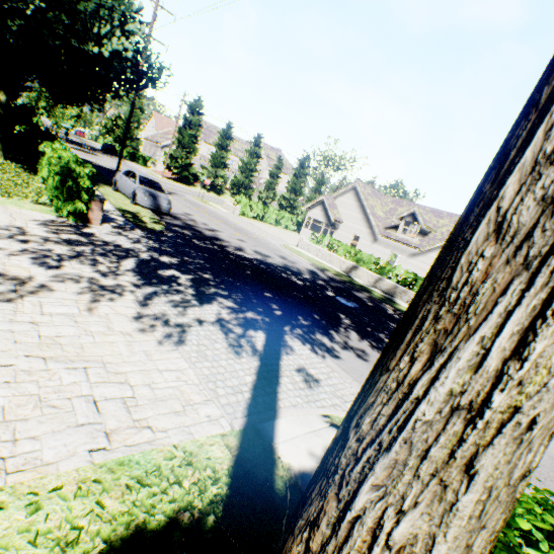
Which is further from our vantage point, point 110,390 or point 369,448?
point 110,390

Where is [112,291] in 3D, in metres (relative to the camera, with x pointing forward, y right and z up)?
(7.01, -3.52, -0.31)

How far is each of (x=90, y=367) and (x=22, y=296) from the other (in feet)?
7.42

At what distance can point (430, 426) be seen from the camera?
32.6 inches

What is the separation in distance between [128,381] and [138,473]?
5.03 ft

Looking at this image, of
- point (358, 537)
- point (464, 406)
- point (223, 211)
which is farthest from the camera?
point (223, 211)

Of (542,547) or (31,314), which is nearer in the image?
(542,547)

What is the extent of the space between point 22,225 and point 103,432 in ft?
25.8

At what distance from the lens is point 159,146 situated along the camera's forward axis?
61.0 m

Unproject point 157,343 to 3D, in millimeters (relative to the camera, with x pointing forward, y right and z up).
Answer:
(5672, -2081, -1168)

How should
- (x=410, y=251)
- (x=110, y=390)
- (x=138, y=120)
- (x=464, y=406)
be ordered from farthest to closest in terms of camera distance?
(x=138, y=120) → (x=410, y=251) → (x=110, y=390) → (x=464, y=406)

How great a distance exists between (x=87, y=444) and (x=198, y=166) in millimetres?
69098

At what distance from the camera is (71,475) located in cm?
304

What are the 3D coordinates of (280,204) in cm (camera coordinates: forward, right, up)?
(6242, 64, 1398)

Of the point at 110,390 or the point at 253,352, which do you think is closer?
the point at 110,390

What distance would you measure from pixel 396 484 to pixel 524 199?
0.80 meters

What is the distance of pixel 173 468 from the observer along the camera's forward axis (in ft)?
11.4

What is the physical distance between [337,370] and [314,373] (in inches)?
32.5

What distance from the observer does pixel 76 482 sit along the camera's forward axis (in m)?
2.99

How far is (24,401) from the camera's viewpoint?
3626mm

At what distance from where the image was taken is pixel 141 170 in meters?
46.4

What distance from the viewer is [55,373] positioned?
419 centimetres

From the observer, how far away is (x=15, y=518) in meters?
2.58
